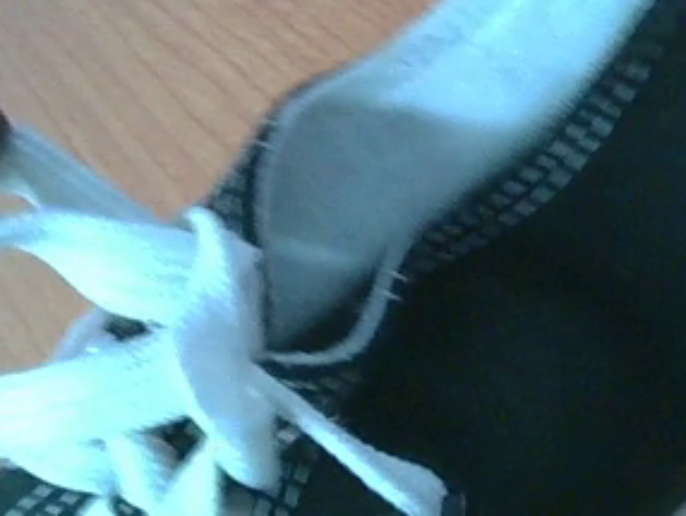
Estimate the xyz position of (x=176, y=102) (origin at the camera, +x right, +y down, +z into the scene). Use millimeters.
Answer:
(-38, -36, 220)

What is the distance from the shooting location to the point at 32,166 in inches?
4.18

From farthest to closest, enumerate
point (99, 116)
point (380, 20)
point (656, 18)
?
1. point (99, 116)
2. point (380, 20)
3. point (656, 18)

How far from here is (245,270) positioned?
98 millimetres

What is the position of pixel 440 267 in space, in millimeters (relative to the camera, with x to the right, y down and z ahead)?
(13, 1, 120)

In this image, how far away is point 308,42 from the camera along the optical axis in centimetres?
19.9

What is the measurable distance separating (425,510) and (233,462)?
0.022 m

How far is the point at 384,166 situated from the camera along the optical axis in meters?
0.118

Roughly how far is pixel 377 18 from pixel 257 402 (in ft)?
0.372

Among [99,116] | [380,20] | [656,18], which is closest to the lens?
[656,18]

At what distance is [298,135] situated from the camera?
114mm

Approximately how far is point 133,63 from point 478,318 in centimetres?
14.6

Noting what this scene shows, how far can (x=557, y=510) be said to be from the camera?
110mm

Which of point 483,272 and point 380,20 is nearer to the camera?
point 483,272

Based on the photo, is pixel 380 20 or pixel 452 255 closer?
pixel 452 255

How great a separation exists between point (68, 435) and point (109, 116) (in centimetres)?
13.4

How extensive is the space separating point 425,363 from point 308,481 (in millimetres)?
20

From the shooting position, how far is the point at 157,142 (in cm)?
21.9

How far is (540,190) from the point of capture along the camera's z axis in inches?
4.44

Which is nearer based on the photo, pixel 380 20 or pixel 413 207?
pixel 413 207

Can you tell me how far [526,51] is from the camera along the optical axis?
4.24 inches

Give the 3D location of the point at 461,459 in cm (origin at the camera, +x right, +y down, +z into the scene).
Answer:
(1.4, 2.4, 11.3)
